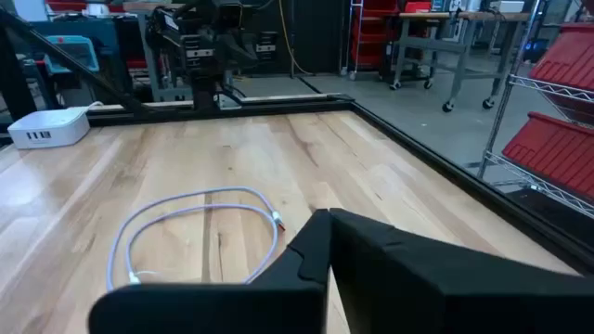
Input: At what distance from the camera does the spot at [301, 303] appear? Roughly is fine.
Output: 35 mm
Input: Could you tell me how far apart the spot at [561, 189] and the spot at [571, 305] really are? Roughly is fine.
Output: 1298 mm
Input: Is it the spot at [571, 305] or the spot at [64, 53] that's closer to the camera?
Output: the spot at [571, 305]
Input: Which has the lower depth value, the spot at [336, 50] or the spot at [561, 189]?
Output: the spot at [561, 189]
